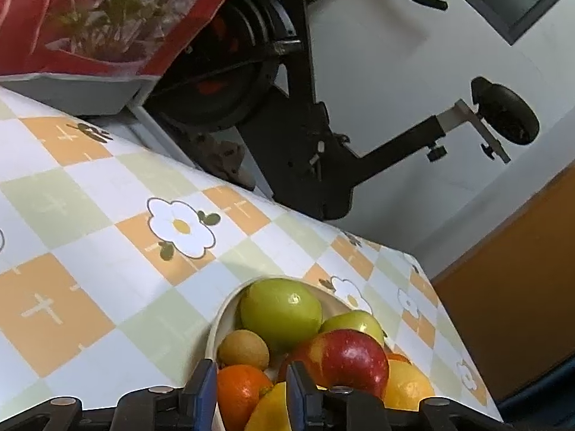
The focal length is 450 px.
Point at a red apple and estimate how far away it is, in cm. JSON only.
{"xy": [343, 356], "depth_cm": 21.8}
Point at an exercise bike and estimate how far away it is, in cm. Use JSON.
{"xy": [221, 85], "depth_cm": 120.4}
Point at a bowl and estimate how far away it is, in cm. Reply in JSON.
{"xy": [227, 321], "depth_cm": 24.6}
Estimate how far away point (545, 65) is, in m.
1.03
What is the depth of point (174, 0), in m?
0.91
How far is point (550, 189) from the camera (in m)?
0.69
